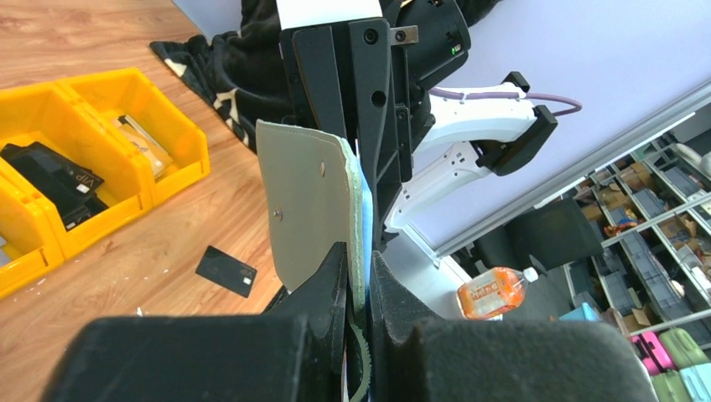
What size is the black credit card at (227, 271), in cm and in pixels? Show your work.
Physical span ≈ 8.3 cm
Edge pixels: (202, 259), (252, 284)
Span in pixels = sqrt((252 - 202)^2 + (284 - 259)^2) = 56 px
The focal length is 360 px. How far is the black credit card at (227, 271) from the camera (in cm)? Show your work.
Distance from the camera = focal length * physical span / span in pixels = 360 * 8.3 / 56 = 53.4 cm
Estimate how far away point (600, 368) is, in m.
0.031
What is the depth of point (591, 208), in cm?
558.2
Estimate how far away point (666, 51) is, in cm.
66.1
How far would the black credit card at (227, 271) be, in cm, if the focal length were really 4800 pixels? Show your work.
Distance from the camera = focal length * physical span / span in pixels = 4800 * 8.3 / 56 = 711.4 cm
